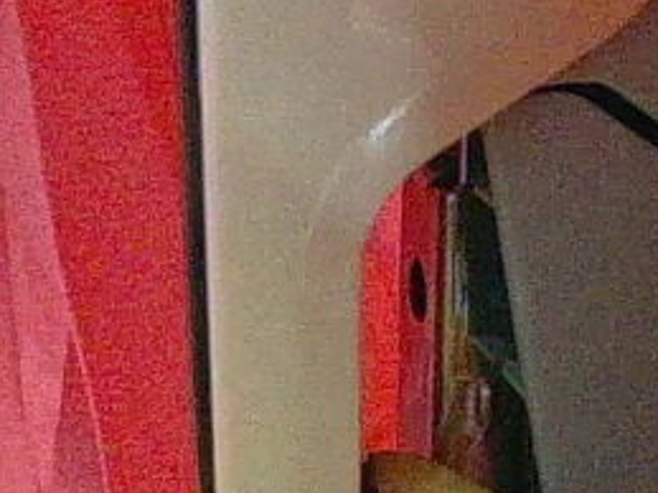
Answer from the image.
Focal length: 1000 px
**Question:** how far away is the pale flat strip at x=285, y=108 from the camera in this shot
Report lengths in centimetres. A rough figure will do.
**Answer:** 8 centimetres

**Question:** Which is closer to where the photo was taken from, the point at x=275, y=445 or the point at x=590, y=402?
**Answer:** the point at x=275, y=445

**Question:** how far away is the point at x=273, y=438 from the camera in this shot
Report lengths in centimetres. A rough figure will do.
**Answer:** 9 centimetres

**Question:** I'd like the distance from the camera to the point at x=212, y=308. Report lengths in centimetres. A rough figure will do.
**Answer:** 8 centimetres

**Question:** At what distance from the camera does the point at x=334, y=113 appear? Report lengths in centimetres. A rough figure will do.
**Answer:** 8 centimetres

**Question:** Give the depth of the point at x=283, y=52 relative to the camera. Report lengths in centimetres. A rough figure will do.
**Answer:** 8 centimetres

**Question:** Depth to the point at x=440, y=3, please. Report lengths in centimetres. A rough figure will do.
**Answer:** 9 centimetres

